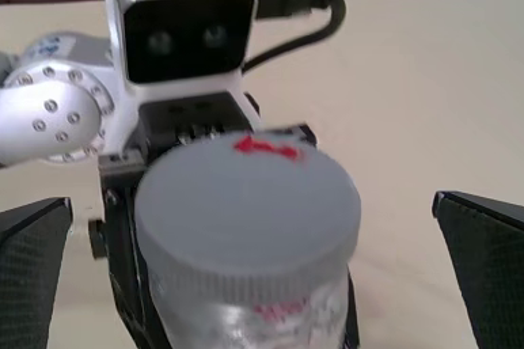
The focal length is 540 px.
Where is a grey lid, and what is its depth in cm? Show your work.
Location: (247, 219)
Opposite edges: (136, 218), (360, 218)
Apparent size = 360 - 136 = 224 px
Actual size: about 4.4 cm
Distance = focal length * actual size / apparent size = 540 * 4.4 / 224 = 10.6 cm
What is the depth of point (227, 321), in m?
0.100
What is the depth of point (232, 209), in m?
0.106
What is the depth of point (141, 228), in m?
0.104
